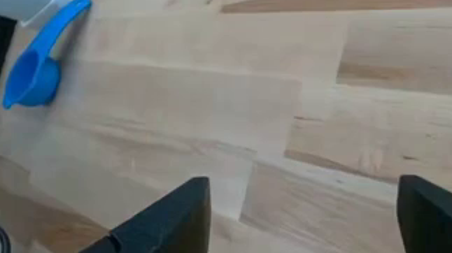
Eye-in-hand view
1. Suppose a half-photo thumbnail must include the darker blue plastic measuring cup. Which half, right or left, should it show?
left
2. Pushing the blue handle from its left side in the image, would it travel toward the edge or the middle of the photo?
the middle
3. If someone blew on the darker blue plastic measuring cup from the side facing the middle of the photo, which way would it drift in the image, right or left?
left
